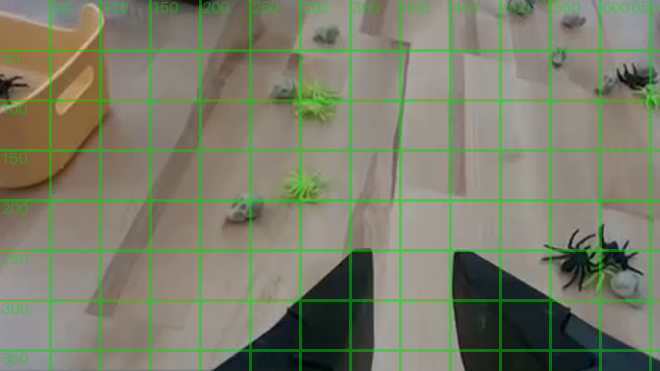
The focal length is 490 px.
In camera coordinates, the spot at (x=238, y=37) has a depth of thirty-seven centimetres.
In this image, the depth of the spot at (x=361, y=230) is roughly twenty-seven centimetres.
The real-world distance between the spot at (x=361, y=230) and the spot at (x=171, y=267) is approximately ten centimetres.
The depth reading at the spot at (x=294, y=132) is thirty-one centimetres.
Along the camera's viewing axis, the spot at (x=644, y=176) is thirty-one centimetres out.
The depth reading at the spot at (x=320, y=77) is thirty-five centimetres.
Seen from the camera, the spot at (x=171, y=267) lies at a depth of twenty-four centimetres.
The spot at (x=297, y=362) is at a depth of six centimetres.
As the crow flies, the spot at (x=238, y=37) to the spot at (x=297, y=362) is thirty-four centimetres.
